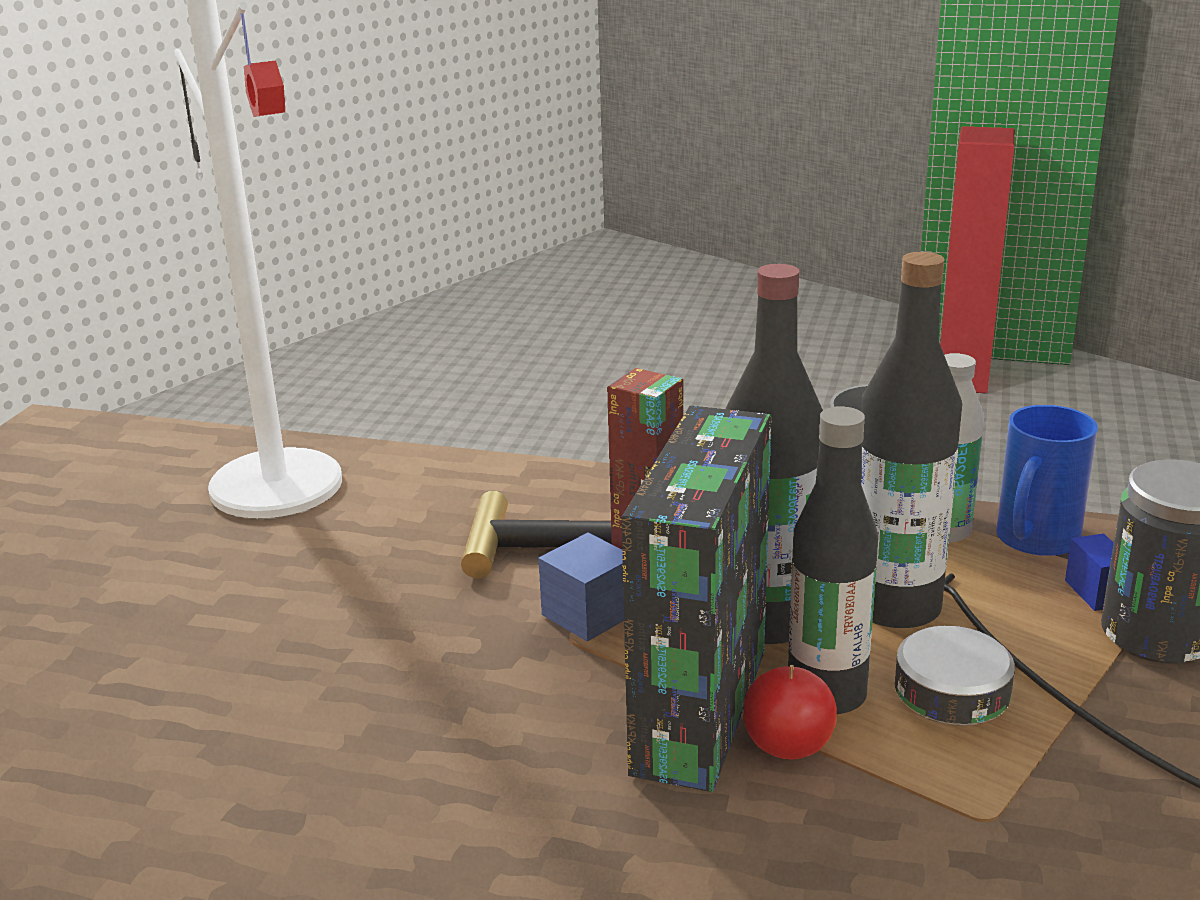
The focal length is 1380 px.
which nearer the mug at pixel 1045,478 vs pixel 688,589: Pixel 688,589.
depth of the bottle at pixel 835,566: 0.962 meters.
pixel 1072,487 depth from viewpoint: 1.179 meters.
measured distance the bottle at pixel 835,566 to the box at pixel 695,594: 0.133 meters.
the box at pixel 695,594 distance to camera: 0.879 meters.
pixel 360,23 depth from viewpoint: 3.939 meters.
